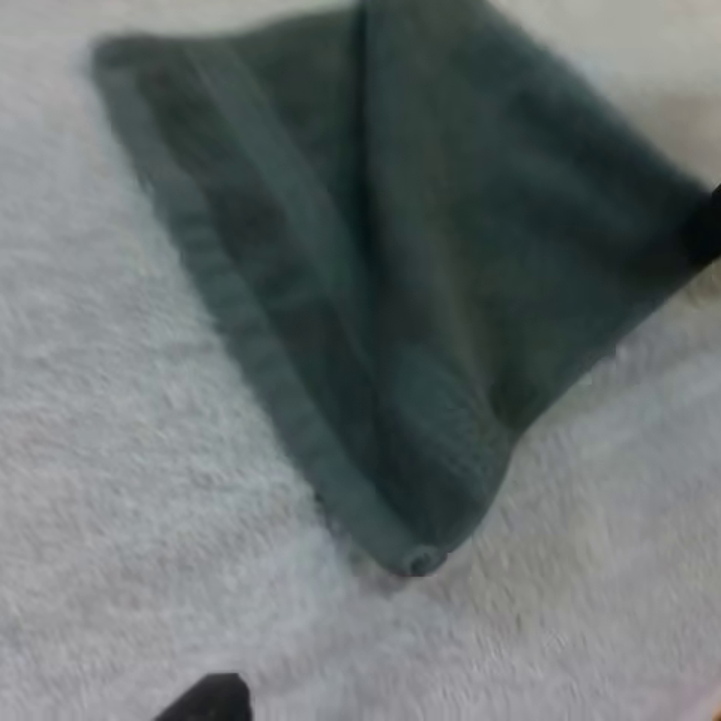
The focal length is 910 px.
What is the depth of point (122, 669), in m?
0.264
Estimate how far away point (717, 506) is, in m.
0.375
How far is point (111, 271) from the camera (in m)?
0.317
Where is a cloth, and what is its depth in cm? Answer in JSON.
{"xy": [419, 224], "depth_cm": 37.7}
